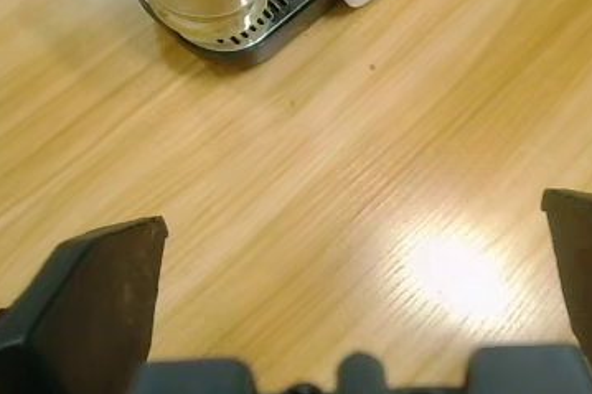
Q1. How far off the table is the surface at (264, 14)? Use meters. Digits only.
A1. 0.024

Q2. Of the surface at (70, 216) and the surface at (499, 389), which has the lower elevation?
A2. surface at (70, 216)

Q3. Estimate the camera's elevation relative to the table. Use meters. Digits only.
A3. 0.266

